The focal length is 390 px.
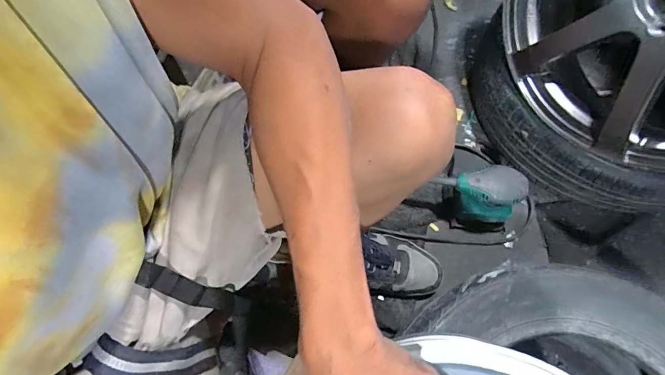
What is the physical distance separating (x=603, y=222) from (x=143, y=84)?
820 millimetres

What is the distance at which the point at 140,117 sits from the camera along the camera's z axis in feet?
0.834

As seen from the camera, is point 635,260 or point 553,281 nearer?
point 553,281

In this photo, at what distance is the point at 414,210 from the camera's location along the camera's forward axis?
77.4cm

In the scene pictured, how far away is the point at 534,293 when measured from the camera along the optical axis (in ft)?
1.861

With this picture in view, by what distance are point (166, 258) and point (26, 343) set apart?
6.04 inches

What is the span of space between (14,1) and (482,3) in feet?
3.352

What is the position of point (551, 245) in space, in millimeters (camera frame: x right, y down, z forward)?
(423, 111, 759)

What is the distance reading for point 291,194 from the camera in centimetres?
27.9

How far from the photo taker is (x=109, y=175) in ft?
0.830

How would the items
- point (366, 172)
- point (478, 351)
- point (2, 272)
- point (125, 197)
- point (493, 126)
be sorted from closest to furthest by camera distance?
1. point (2, 272)
2. point (125, 197)
3. point (366, 172)
4. point (478, 351)
5. point (493, 126)

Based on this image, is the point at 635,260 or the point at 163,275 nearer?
the point at 163,275

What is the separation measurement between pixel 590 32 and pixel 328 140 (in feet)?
1.781

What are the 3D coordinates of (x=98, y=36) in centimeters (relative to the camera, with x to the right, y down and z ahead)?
(-12.2, -7.9, 20.6)

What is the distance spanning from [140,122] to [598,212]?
80.6 cm

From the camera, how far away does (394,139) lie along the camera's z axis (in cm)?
30.3

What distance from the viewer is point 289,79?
0.903ft

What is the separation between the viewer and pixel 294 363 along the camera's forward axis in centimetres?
66.8

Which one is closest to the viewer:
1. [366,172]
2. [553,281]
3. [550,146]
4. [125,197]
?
[125,197]

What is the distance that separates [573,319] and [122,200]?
1.964 feet

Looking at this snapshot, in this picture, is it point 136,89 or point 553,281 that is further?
point 553,281

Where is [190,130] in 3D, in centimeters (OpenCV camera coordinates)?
(-14.4, -5.7, 39.7)

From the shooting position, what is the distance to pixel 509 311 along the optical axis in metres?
0.567
